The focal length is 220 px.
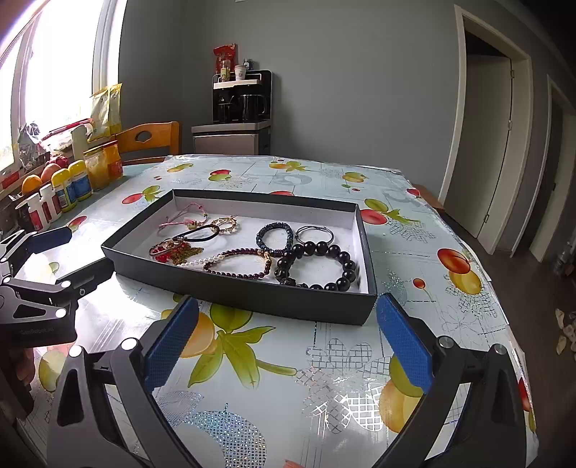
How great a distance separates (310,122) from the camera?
1.28 metres

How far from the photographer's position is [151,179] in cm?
50.5

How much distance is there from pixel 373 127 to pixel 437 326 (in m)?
1.38

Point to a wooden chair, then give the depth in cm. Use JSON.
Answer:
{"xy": [147, 140], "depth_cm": 73.0}

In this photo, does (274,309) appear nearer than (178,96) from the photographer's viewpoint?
Yes

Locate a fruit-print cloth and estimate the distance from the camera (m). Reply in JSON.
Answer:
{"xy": [274, 378], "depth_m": 0.138}

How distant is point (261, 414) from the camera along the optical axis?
0.11m

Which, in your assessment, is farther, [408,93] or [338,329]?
[408,93]

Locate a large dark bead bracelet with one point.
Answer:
(319, 265)

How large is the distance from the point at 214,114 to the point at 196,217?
125.9cm

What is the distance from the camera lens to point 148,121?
101.7 cm

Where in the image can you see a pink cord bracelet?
(183,216)

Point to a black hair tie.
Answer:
(196,233)

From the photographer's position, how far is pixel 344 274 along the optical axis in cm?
21.6

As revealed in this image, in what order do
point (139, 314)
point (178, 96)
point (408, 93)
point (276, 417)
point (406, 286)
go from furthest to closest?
point (178, 96), point (408, 93), point (406, 286), point (139, 314), point (276, 417)

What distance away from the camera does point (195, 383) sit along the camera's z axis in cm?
12.7

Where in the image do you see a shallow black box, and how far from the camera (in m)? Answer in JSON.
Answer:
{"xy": [230, 293], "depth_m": 0.180}

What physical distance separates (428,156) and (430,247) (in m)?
1.36

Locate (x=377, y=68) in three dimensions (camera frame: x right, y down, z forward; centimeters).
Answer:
(57.6, -104.5, 99.6)

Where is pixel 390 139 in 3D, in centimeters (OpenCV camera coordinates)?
(69.2, -63.3, 123.9)

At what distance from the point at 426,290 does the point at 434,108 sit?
1484 millimetres

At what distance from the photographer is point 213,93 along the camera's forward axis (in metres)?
1.17

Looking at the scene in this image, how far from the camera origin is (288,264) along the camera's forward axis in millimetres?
227
